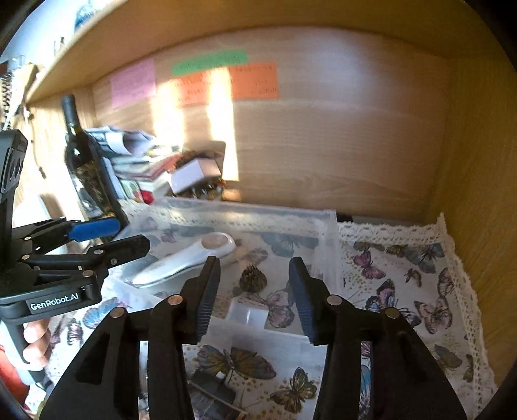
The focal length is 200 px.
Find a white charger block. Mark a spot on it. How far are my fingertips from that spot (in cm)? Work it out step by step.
Where the fingertips would meet: at (255, 269), depth ≈ 12.9 cm
White charger block: at (198, 169), depth ≈ 30.8 cm
Forward = object depth - fingertip depth = 30.8 - 12.9 = 17.9 cm
Right of the fingertips ≈ -9.1 cm
Down from the fingertips ≈ -10.8 cm
Total distance = √(forward² + right² + down²) = √(17.9² + (-9.1)² + (-10.8)²) = 22.8 cm
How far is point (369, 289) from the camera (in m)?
0.208
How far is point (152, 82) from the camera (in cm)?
29.3
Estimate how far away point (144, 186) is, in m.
0.305
